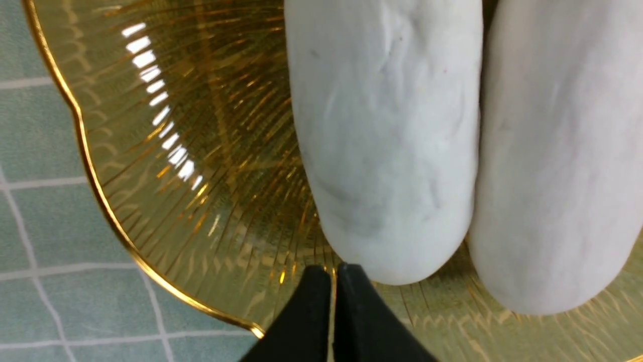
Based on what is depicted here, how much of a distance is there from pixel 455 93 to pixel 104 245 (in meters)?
0.15

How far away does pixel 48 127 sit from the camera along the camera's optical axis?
17.3cm

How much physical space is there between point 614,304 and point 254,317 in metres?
0.15

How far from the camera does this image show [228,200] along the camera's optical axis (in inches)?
6.68

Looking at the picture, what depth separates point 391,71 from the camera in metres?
0.11

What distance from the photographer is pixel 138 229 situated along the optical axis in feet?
0.47

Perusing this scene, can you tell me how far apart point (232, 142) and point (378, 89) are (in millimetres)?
75

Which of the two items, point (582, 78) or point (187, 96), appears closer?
point (582, 78)

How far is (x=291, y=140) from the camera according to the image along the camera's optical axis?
17.0 cm

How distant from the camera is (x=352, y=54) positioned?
0.355ft

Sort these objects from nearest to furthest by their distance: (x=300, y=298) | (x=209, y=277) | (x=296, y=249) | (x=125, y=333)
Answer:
(x=300, y=298)
(x=209, y=277)
(x=296, y=249)
(x=125, y=333)

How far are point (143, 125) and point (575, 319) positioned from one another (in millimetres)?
188

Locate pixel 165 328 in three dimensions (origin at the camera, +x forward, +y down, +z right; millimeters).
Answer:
(205, 64, -71)

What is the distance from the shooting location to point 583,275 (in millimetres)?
131

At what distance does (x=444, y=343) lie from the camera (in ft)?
0.66

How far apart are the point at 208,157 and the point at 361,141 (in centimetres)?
7.1

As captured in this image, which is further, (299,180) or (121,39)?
(299,180)

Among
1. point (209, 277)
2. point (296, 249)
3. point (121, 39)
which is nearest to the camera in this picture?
point (121, 39)

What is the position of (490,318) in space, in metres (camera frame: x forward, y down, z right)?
(0.196, 0.057, 0.072)

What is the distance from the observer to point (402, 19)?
0.10 m

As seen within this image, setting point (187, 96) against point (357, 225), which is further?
point (187, 96)

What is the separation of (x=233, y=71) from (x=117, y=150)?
0.05 meters

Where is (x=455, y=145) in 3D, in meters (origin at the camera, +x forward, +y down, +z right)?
(0.116, -0.011, 0.034)
